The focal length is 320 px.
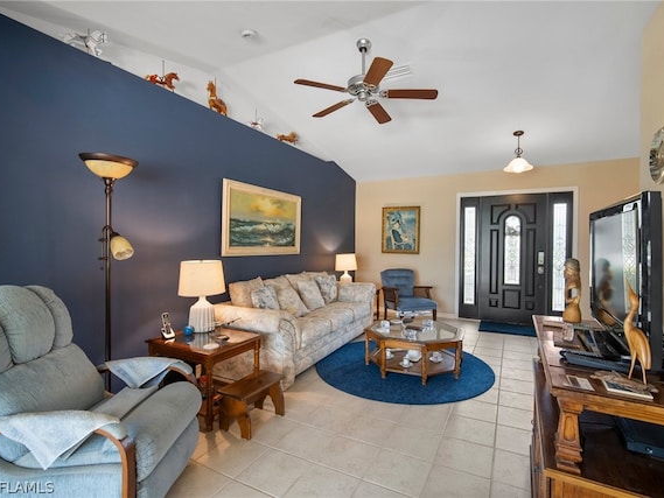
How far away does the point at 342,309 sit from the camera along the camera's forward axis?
4051 mm

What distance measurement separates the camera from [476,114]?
3.85 m

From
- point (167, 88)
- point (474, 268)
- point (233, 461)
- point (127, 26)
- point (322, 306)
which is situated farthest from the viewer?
point (474, 268)

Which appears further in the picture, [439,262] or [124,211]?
[439,262]

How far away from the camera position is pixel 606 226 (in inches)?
60.8

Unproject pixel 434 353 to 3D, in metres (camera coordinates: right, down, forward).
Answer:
(1.17, 1.19, 3.56)

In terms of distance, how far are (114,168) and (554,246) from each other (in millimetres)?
5638

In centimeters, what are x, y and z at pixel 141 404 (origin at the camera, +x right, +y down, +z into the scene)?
(-103, 84, 177)

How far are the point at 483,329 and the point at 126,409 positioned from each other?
4.72m

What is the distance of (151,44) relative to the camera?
2680 mm

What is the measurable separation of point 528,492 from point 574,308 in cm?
104

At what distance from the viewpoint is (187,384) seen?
1959mm

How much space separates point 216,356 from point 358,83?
92.9 inches

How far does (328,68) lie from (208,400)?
3150 millimetres

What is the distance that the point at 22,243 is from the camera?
2.14 meters

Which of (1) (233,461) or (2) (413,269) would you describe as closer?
(1) (233,461)

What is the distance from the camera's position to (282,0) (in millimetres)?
2274

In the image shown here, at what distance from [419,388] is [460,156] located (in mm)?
3644

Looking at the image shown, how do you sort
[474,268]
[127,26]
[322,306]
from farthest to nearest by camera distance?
[474,268] > [322,306] > [127,26]

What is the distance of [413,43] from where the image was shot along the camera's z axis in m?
2.82

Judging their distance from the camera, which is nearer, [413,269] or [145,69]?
[145,69]

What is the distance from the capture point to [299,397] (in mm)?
2833

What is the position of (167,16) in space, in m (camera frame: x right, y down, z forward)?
(-1.18, -1.67, 2.35)
